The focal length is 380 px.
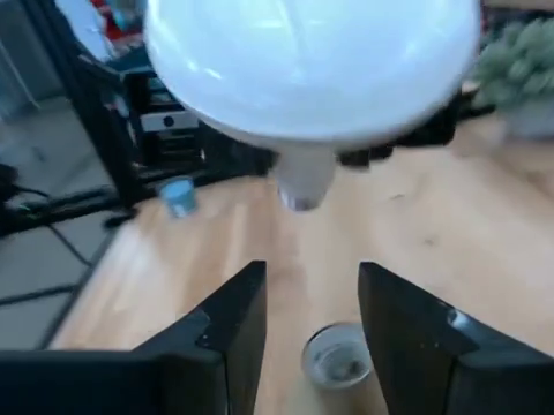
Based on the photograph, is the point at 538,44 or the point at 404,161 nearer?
the point at 538,44

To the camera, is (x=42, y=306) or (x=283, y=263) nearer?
(x=283, y=263)

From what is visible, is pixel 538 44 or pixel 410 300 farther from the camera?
pixel 538 44

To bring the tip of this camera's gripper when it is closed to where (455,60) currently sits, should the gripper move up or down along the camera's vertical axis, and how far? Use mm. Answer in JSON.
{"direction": "up", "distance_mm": 60}

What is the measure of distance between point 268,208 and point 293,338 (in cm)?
22.9

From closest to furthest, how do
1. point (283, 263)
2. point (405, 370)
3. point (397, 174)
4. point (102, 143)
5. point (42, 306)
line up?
point (405, 370), point (283, 263), point (397, 174), point (102, 143), point (42, 306)

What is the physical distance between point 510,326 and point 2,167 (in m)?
0.76

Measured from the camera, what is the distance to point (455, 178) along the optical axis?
0.45m

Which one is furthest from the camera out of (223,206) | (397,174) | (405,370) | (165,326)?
(223,206)

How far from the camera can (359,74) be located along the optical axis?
104mm

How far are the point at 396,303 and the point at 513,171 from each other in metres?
0.44

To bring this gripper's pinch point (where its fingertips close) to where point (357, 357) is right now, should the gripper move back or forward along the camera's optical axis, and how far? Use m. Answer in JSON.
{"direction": "forward", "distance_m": 0.162}

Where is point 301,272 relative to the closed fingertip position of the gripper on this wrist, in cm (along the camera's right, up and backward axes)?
(1.3, -4.8, -27.0)

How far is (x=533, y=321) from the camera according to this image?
0.868 feet

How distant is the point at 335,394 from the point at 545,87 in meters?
0.40

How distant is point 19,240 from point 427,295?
2893mm

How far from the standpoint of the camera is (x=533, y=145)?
46.1 centimetres

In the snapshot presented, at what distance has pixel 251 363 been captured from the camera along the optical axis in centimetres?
7.8

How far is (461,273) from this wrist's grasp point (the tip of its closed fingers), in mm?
262

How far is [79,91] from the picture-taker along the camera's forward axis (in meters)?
0.57

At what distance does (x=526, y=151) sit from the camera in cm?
45.5

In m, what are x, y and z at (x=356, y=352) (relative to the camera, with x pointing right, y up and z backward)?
(0.059, -0.107, -0.274)

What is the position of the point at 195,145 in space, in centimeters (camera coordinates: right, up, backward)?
(-4.5, 3.4, -20.6)

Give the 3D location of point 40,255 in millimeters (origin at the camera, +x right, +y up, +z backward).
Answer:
(-1361, -276, -2152)

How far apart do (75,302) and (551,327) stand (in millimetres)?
471

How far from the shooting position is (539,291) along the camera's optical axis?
11.19 inches

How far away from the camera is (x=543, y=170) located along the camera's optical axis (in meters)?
0.41
